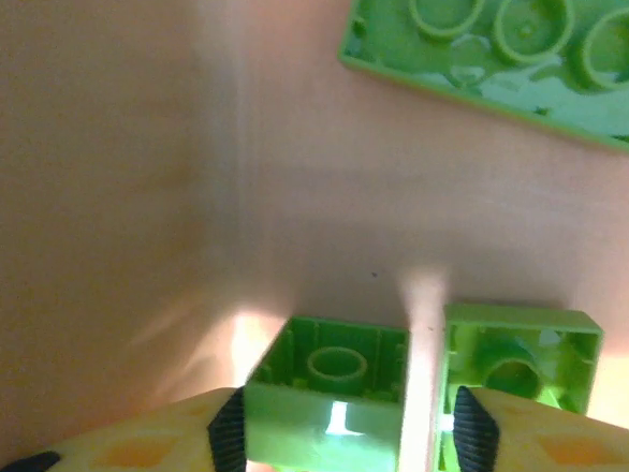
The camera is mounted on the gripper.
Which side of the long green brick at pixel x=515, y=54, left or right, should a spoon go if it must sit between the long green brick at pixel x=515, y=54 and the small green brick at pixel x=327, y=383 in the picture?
left
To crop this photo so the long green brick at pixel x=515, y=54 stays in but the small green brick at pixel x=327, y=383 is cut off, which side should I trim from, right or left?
left
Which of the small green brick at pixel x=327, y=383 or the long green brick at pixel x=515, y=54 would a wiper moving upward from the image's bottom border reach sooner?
the small green brick
